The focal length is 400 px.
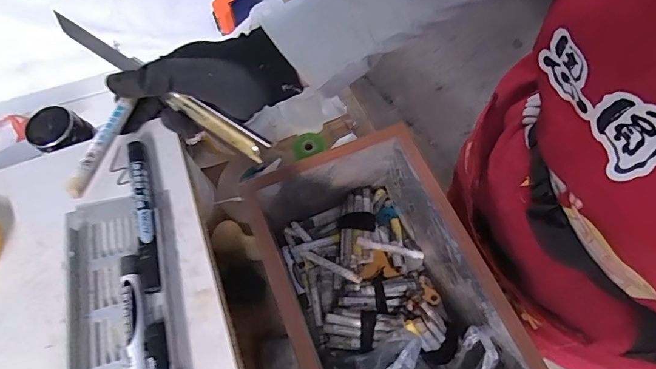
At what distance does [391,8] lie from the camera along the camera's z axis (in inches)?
12.33

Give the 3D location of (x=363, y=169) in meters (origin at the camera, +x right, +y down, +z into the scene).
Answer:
(0.052, -0.022, 0.584)

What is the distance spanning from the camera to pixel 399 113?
4.891ft

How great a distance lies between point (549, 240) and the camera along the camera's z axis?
0.34 metres

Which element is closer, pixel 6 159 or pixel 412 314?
pixel 412 314

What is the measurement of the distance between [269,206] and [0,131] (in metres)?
0.64

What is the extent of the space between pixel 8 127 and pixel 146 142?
675 millimetres

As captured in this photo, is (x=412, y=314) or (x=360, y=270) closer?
(x=412, y=314)

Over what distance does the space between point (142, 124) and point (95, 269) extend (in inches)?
5.12

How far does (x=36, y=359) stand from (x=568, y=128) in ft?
1.31

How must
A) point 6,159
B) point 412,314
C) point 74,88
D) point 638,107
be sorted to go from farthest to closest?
point 74,88 > point 6,159 > point 412,314 > point 638,107

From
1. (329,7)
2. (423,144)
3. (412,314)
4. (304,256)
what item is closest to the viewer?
(329,7)

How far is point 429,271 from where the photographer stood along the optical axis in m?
0.61

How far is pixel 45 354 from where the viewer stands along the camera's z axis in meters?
0.28

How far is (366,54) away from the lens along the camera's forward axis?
1.078 ft

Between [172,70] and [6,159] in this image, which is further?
[6,159]

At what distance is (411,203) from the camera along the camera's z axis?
574 mm

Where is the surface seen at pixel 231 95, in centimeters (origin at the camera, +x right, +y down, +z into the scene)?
(-7.9, -7.3, 32.7)

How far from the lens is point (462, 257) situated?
470 millimetres

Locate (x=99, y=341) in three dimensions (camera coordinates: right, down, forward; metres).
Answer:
(-0.157, 0.108, 0.274)

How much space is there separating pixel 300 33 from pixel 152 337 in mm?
243

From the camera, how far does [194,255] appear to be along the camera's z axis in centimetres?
30.4

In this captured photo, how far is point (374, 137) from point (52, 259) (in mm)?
374
